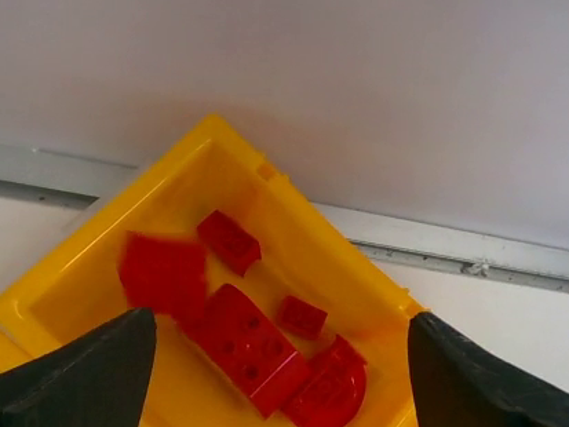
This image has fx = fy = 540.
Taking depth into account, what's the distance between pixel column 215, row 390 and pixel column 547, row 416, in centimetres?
22.1 centimetres
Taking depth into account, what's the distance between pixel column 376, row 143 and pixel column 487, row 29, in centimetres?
8.1 centimetres
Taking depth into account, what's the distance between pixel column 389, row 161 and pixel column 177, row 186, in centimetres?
10.9 centimetres
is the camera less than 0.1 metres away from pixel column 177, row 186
No
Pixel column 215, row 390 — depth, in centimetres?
27.2 centimetres
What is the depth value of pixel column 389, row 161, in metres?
0.278 metres
